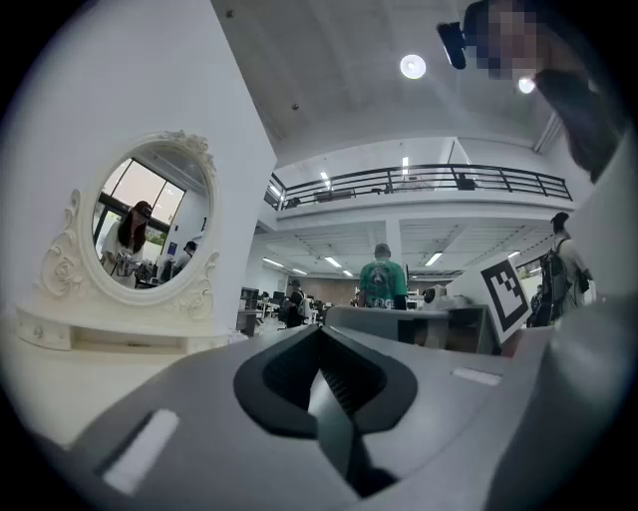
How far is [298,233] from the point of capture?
3.510 meters

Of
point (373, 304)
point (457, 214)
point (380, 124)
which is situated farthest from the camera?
point (380, 124)

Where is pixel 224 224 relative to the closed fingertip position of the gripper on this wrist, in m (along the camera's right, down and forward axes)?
(-0.484, -0.208, 0.569)

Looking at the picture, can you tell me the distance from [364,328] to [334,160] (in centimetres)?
554.0

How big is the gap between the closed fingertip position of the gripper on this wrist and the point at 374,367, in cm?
5.6

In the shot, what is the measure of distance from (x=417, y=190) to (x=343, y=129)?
100.92 inches

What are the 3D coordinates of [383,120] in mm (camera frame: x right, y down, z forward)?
(1612, -3394, 2869)

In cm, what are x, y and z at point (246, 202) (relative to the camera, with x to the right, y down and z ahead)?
(-43.3, -31.5, 82.1)

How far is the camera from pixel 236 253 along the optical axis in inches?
30.03

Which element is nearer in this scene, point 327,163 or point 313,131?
point 313,131

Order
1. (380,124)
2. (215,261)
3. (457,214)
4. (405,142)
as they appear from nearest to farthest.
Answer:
1. (215,261)
2. (457,214)
3. (380,124)
4. (405,142)

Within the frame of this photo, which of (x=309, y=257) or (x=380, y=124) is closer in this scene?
(x=380, y=124)

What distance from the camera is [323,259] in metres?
4.946

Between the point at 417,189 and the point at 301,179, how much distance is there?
154.64 inches

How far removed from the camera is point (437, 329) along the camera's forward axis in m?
0.093

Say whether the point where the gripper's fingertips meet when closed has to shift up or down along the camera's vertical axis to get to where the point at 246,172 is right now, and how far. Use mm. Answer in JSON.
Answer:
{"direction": "up", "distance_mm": 556}

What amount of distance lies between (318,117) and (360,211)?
3.208 m

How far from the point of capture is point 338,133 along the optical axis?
3.483 m

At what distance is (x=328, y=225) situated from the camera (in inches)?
113.42

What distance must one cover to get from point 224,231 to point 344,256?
4.274 metres

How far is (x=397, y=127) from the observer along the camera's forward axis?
282.6 centimetres

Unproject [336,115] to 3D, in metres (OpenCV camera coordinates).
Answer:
(0.462, -3.761, 3.179)

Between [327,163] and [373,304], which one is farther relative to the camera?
[327,163]

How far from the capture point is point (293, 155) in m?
4.195

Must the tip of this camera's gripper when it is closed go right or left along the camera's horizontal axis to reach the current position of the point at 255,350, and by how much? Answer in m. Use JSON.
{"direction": "left", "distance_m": 0.041}

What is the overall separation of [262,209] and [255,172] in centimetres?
224.2

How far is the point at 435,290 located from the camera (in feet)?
0.447
